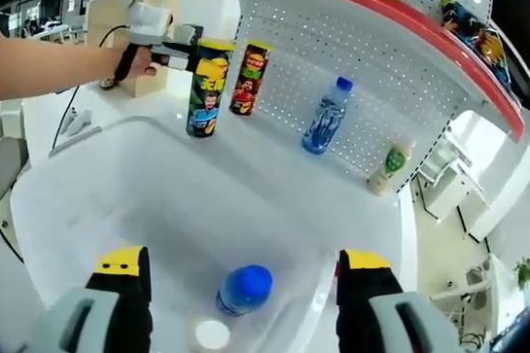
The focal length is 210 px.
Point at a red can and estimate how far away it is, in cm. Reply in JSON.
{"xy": [248, 79], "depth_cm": 50.9}
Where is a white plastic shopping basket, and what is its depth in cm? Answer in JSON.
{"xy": [102, 200], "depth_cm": 33.5}
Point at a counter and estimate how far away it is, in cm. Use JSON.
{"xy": [248, 161], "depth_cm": 43.7}
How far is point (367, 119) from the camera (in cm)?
49.5
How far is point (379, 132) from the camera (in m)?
0.488
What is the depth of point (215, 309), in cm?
30.9
